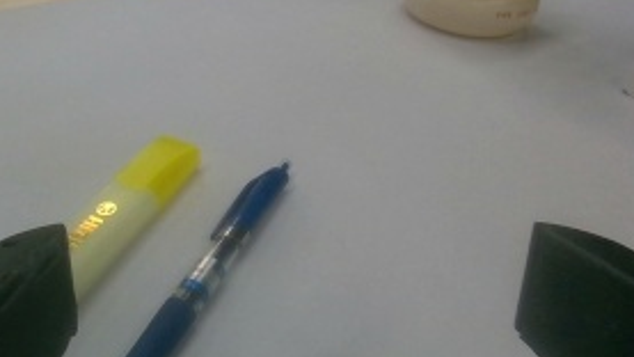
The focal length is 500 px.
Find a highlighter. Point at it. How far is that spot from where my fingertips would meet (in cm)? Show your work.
Where the fingertips would meet: at (289, 246), depth ≈ 11.4 cm
Highlighter: at (152, 179), depth ≈ 21.1 cm
Forward = object depth - fingertip depth = 21.1 - 11.4 = 9.7 cm
Right of the fingertips ≈ -5.0 cm
Down from the fingertips ≈ -2.2 cm
Distance = √(forward² + right² + down²) = √(9.7² + (-5.0)² + (-2.2)²) = 11.1 cm
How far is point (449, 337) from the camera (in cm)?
17.8
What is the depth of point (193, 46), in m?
0.337
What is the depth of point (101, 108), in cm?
27.5
